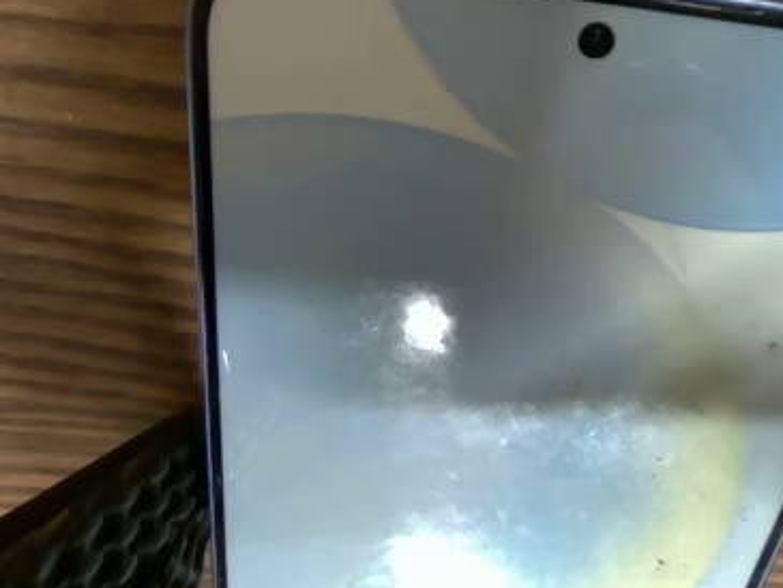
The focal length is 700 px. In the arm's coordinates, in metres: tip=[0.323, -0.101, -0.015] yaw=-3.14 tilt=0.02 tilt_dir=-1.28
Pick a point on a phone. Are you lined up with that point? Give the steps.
Phone: at (569, 185)
Where the gripper would land: (475, 451)
Offset right in the picture ≈ 0.009 m
Offset up in the picture ≈ 0.043 m
Picture right, in the arm's axes = (cos(yaw), sin(yaw)) = (cos(-3.14), sin(-3.14)) = (-1.000, -0.002)
Picture up, in the arm's axes = (-sin(yaw), cos(yaw)) = (0.002, -1.000)
Move = offset right * picture right + offset up * picture up = 0.009 * (-1.000, -0.002) + 0.043 * (0.002, -1.000) = (-0.009, -0.043) m
Goal = tip + move = (0.323, -0.101) + (-0.009, -0.043) = (0.314, -0.144) m
Length of the move = sqrt((-0.009)^2 + (-0.043)^2) = 0.044 m
Lined up (within 0.02 m)? 0.044 >= 0.02, so no
